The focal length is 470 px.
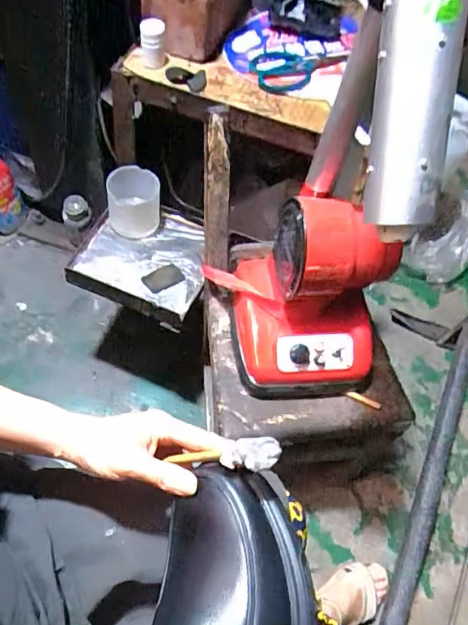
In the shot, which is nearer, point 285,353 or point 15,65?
point 285,353

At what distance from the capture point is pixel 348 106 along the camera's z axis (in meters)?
0.540

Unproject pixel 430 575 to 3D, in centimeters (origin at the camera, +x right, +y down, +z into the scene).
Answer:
(36.1, 48.5, 84.8)

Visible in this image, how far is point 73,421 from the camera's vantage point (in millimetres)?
381

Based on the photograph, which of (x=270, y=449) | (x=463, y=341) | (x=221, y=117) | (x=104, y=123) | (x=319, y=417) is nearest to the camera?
(x=270, y=449)

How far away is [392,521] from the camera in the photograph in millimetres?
887

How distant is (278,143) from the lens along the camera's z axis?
2.481ft

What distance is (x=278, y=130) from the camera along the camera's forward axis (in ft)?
2.420

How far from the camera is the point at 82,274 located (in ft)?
2.569

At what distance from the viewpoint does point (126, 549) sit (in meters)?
0.397

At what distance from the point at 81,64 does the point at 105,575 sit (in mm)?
809

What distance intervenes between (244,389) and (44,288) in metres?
0.596

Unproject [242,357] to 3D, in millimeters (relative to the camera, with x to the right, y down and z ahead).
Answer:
(11, 72, 708)

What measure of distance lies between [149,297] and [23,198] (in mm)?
558

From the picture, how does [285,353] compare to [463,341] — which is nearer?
[285,353]

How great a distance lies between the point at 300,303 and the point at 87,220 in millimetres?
582

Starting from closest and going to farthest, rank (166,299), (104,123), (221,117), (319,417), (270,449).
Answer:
(270,449), (221,117), (319,417), (166,299), (104,123)

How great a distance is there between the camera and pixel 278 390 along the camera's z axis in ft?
2.244

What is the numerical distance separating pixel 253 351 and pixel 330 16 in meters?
0.533

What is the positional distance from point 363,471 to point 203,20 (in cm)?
78.8

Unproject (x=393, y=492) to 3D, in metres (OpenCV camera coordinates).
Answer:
(0.312, 0.359, 0.930)

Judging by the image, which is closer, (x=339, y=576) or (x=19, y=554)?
(x=19, y=554)

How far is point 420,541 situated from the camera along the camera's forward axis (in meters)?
0.774
